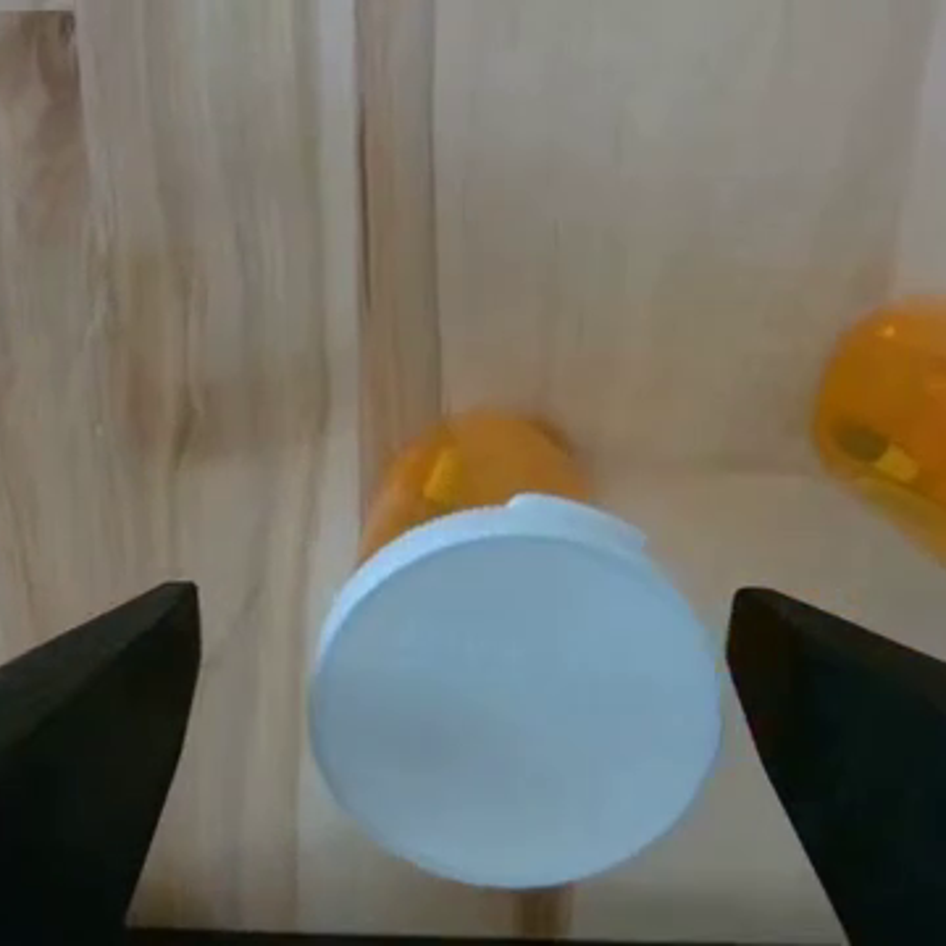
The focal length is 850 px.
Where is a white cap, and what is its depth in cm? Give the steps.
Position in the image: (518, 671)
Edge pixels: (350, 814), (671, 585)
Size in the image = sqrt((671 - 350)^2 + (814 - 585)^2) = 394 px
Actual size ≈ 4.1 cm
Depth = focal length * actual size / size in the image = 850 * 4.1 / 394 = 8.8 cm
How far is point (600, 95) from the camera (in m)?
0.132
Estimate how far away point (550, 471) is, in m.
0.143
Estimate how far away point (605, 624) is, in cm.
8.2
